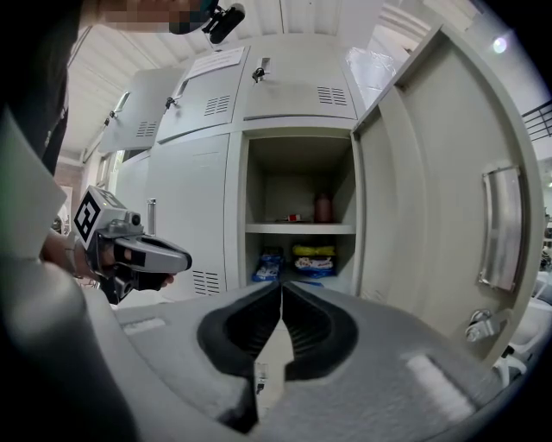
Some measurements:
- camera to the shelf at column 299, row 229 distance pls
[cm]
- It's roughly 29.6 cm from the lens.
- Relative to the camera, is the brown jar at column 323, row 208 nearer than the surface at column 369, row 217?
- nope
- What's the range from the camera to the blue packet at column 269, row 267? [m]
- About 0.487 m.
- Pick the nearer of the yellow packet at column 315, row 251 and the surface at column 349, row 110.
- The closer one is the surface at column 349, row 110.
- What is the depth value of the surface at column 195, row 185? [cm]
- The camera is 26.0 cm from the surface at column 195, row 185.
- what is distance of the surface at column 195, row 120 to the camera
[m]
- The camera is 0.262 m from the surface at column 195, row 120.
